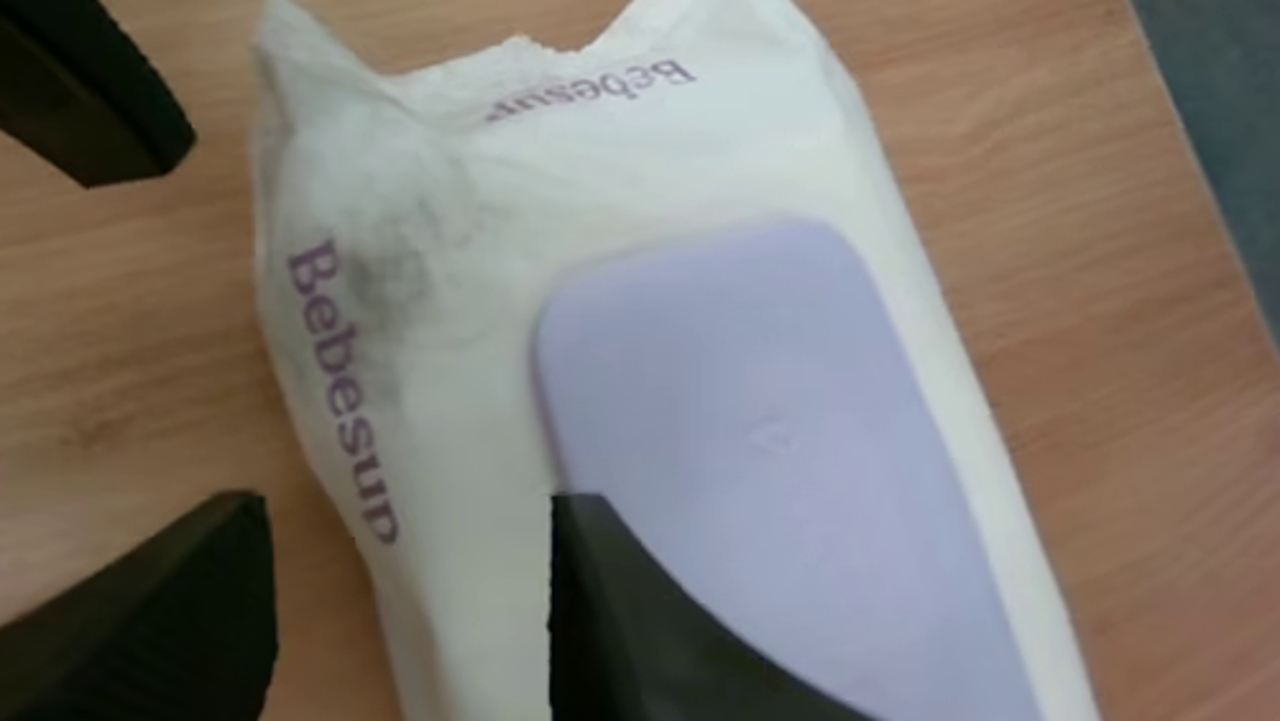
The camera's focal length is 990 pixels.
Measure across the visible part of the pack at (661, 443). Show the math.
Actual size: about 11.4 cm
Endpoints: (361, 551), (957, 338)
Apparent size = sqrt((957 - 361)^2 + (551 - 338)^2) = 633 px
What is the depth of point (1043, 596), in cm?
17.5
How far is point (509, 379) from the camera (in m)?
0.16
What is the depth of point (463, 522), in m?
0.15
